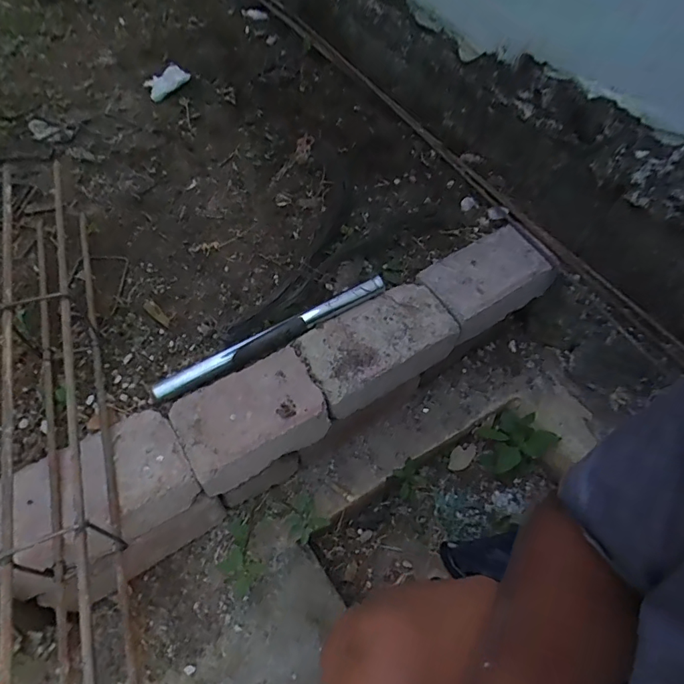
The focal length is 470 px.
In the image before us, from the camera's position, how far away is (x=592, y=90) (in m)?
0.615

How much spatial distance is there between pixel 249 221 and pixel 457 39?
452mm

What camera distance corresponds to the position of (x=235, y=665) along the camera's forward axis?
1.828 ft

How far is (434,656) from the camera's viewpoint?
0.310 m

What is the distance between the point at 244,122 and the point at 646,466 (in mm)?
905

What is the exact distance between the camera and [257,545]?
2.038 ft

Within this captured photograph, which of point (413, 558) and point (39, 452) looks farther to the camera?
point (413, 558)

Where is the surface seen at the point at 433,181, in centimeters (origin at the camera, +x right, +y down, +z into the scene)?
(15.6, -27.3, 79.7)

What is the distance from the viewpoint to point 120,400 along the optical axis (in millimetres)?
569

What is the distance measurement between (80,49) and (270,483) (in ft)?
3.894

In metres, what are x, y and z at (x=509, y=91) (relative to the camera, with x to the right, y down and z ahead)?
(0.260, -0.389, 0.724)

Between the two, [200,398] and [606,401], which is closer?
[200,398]

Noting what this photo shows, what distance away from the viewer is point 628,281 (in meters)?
0.655

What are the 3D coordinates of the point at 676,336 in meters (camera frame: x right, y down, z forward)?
(0.451, -0.007, 0.631)

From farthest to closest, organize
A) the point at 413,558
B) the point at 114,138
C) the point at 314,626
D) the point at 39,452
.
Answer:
the point at 114,138
the point at 413,558
the point at 314,626
the point at 39,452

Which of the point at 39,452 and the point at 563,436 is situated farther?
the point at 563,436

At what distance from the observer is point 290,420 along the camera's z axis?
0.545 m

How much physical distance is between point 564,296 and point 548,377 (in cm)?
13.0

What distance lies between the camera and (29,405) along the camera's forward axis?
54.7cm

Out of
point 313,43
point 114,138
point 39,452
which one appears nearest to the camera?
point 39,452

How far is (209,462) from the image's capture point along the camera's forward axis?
522mm

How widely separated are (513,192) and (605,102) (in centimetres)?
19.4

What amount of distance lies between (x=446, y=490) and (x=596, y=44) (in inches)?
23.53
